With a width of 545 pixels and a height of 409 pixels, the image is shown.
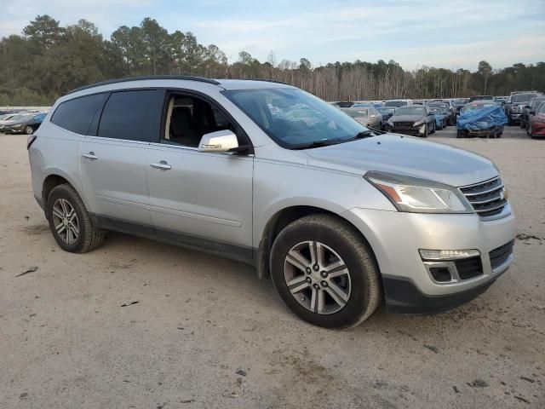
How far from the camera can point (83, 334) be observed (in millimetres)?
3459

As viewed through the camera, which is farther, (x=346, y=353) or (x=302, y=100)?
(x=302, y=100)

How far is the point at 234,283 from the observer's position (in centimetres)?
437

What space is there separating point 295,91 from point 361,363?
9.11ft

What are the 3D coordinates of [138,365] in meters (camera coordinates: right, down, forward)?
(-0.86, 1.04, 3.04)

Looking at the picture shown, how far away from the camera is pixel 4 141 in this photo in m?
25.5

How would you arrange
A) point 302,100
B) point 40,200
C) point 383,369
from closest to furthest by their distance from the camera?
point 383,369 → point 302,100 → point 40,200

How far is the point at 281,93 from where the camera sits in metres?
4.48

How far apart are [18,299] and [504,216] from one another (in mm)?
4016

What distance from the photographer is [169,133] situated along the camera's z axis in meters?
4.27

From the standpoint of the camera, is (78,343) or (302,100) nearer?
(78,343)

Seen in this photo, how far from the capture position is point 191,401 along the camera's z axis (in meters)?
2.67

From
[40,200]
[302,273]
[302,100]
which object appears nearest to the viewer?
[302,273]

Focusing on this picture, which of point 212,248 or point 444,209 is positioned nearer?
point 444,209

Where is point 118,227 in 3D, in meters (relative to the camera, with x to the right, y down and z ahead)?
(-1.56, 0.24, 4.79)

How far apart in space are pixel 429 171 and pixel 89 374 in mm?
2560

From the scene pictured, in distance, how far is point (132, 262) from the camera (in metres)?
5.02

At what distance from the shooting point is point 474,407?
2.55 m

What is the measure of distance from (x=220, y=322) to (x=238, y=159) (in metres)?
1.26

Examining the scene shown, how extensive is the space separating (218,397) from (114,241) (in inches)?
137

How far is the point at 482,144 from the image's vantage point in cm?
1797

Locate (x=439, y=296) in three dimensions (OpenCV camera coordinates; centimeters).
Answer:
(107, 59, 302)

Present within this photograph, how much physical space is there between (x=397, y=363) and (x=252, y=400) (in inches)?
38.2
